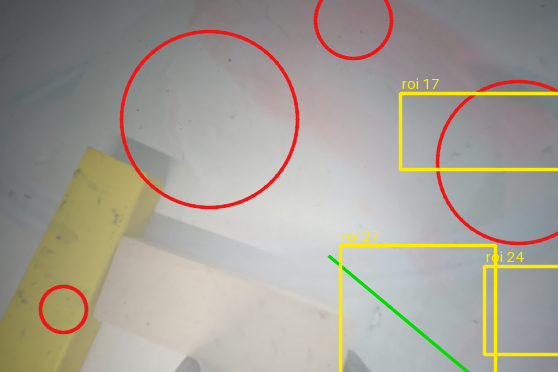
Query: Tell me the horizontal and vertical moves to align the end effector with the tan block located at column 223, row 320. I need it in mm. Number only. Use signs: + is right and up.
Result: (-14, 19)
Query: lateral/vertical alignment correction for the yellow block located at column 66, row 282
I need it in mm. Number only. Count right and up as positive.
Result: (-77, 23)
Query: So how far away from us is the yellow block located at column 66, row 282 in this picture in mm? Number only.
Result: 98
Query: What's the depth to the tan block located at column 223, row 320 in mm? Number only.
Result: 88
